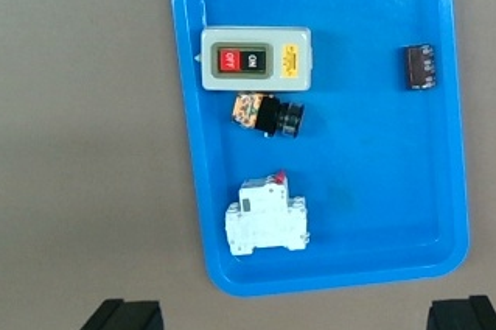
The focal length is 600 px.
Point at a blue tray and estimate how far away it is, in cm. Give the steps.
Pixel: (377, 154)
Endpoints: (189, 132), (458, 105)
Size in pixels = √((458 - 189)² + (132 - 105)²) = 270 px
Actual size ≈ 26.0 cm
Distance = focal length · actual size / size in pixels = 600 · 26.0 / 270 = 57.8 cm
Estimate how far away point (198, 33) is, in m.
0.581
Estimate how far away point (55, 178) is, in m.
0.613
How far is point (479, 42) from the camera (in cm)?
60.4
